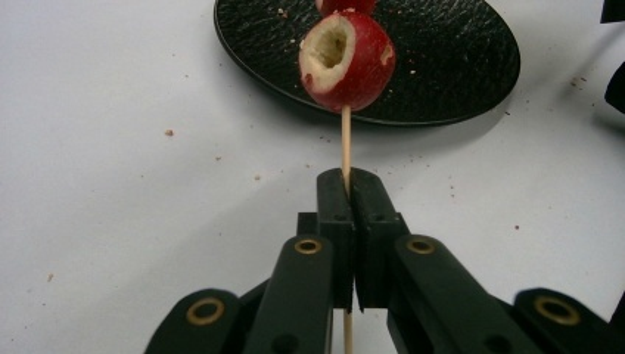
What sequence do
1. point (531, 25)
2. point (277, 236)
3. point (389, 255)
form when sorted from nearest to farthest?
1. point (389, 255)
2. point (277, 236)
3. point (531, 25)

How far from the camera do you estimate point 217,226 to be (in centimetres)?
14.6

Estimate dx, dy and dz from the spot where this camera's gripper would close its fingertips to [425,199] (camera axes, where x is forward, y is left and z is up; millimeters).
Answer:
(52, -49, -4)

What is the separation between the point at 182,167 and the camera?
0.162 metres

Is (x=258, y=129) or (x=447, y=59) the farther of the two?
(x=447, y=59)

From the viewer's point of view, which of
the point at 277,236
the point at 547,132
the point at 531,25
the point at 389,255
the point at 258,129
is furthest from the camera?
the point at 531,25

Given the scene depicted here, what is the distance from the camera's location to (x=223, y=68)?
20.8cm

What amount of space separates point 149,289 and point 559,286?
0.590 feet

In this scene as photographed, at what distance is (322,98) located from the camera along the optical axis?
0.097 metres

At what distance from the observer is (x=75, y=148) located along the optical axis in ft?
0.532

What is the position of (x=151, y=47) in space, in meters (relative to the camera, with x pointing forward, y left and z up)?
(0.212, 0.108, 0.086)

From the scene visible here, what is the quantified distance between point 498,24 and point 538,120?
79 mm

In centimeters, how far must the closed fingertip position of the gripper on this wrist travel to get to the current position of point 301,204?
4.6

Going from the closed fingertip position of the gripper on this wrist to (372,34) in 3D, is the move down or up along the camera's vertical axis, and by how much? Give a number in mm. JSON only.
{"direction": "up", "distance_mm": 46}

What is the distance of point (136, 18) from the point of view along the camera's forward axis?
229mm

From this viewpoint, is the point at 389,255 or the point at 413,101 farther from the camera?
the point at 413,101

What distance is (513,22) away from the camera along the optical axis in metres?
0.283

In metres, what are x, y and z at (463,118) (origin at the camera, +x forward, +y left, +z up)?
(0.171, -0.081, 0.031)

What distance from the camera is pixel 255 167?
167 millimetres

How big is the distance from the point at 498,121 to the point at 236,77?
0.563 ft

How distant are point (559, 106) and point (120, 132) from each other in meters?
0.282

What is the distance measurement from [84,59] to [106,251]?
0.445ft

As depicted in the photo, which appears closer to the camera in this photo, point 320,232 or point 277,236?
point 320,232

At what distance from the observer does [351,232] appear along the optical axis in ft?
0.257

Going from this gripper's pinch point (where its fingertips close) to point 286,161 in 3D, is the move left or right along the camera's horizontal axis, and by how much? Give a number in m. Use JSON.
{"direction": "left", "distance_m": 0.023}

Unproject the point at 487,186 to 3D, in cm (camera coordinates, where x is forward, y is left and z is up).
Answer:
(17.5, -9.6, -0.5)

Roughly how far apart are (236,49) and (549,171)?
0.196m
